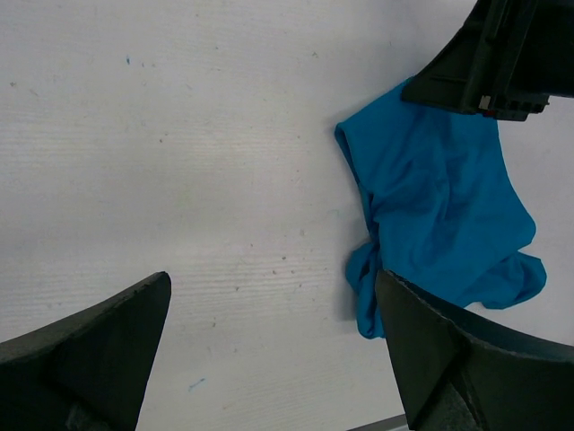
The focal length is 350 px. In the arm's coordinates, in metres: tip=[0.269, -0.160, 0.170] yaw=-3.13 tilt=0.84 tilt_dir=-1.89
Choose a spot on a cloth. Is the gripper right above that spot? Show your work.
Cloth: at (449, 224)
Going straight down, the gripper lands at: (216, 236)
Gap right in the picture ≈ 0.235 m
Gap up in the picture ≈ 0.006 m
Picture right, in the arm's axes = (cos(yaw), sin(yaw)) = (cos(-3.13), sin(-3.13)) = (-1.000, -0.012)
Picture up, in the arm's axes = (-sin(yaw), cos(yaw)) = (0.012, -1.000)
Move = gap right × picture right + gap up × picture up = 0.235 × (-1.000, -0.012) + 0.006 × (0.012, -1.000) = (-0.235, -0.009) m
Target = tip + move = (0.269, -0.160) + (-0.235, -0.009) = (0.034, -0.169) m
Distance to move = √((-0.235)² + (-0.009)²) = 0.235 m
Lined up (within 0.02 m)? 0.235 ≥ 0.02, so no
